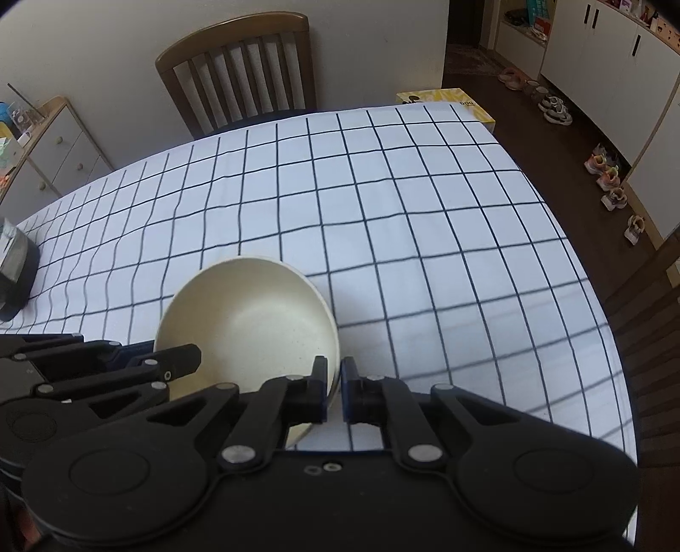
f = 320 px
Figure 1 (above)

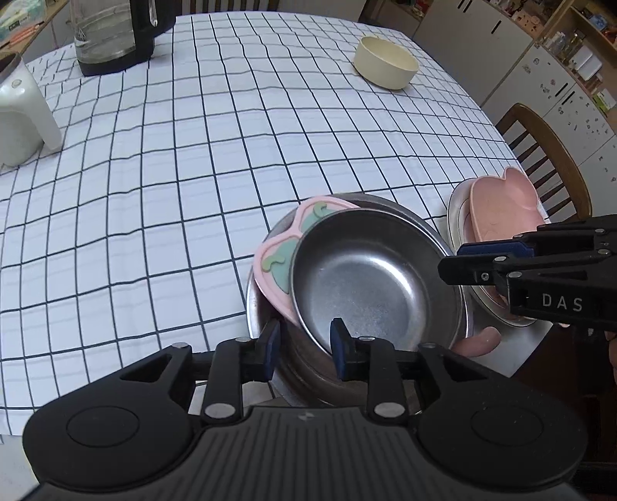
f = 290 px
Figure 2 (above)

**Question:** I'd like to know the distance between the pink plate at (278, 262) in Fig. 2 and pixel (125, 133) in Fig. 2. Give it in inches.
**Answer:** 10.4 inches.

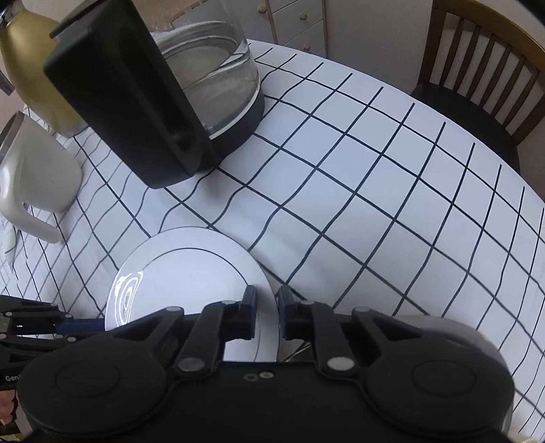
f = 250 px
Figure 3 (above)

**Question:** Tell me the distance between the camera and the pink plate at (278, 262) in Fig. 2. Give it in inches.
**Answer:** 6.9 inches.

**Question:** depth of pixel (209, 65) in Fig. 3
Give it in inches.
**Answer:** 5.8 inches.

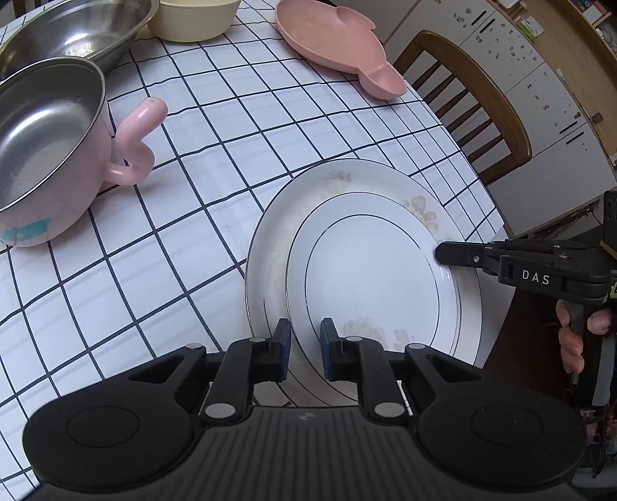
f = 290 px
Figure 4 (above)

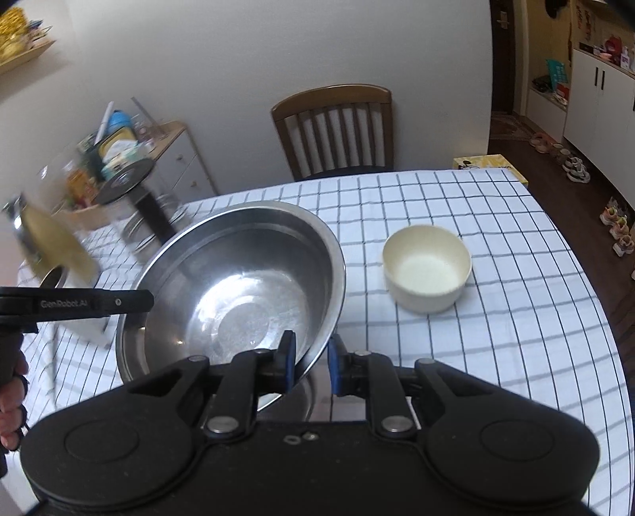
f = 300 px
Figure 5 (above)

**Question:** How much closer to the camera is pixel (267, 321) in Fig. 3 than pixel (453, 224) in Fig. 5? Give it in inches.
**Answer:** 11.0 inches.

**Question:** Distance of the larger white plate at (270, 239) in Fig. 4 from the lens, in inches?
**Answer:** 6.8 inches.

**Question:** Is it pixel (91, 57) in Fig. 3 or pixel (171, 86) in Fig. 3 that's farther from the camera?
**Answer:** Pixel (171, 86) in Fig. 3.

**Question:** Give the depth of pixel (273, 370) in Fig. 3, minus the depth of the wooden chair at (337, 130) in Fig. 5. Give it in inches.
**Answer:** -41.1 inches.

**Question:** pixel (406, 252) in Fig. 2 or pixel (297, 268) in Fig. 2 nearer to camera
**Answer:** Pixel (297, 268) in Fig. 2.

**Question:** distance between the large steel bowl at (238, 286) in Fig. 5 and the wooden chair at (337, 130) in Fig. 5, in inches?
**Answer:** 41.7 inches.

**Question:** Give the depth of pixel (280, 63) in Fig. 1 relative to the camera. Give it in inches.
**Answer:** 30.5 inches.

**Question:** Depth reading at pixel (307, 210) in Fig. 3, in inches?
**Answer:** 7.8 inches.

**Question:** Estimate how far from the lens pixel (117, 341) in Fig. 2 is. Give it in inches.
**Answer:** 7.6 inches.

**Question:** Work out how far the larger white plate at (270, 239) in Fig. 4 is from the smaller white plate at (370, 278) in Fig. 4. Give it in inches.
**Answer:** 3.1 inches.

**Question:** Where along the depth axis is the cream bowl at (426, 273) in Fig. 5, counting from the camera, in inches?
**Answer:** 15.2 inches.

